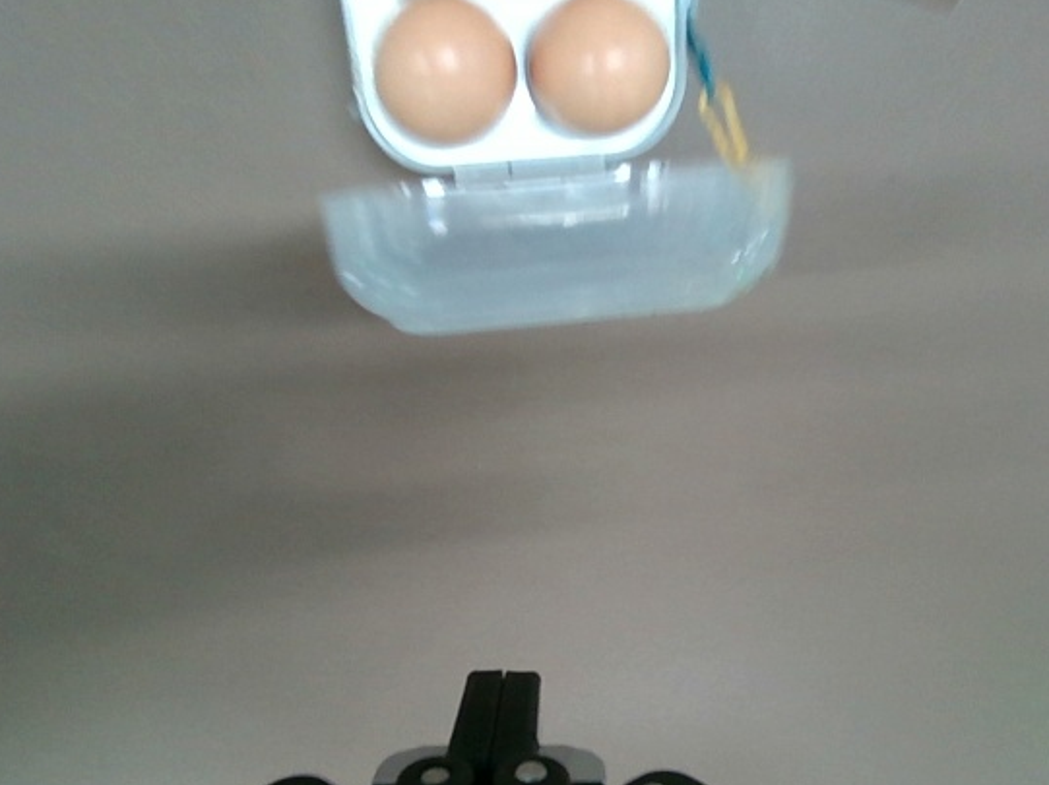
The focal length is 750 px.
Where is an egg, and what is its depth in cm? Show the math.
Pixel: (446, 64)
Edge pixels: (394, 21), (494, 121)
Size in the image = sqrt((494 - 394)^2 + (121 - 21)^2) = 141 px
Physical size: about 3.8 cm
Distance = focal length * physical size / size in the image = 750 * 3.8 / 141 = 20.2 cm
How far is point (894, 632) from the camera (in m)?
0.39
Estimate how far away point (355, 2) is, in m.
0.22
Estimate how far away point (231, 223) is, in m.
0.27
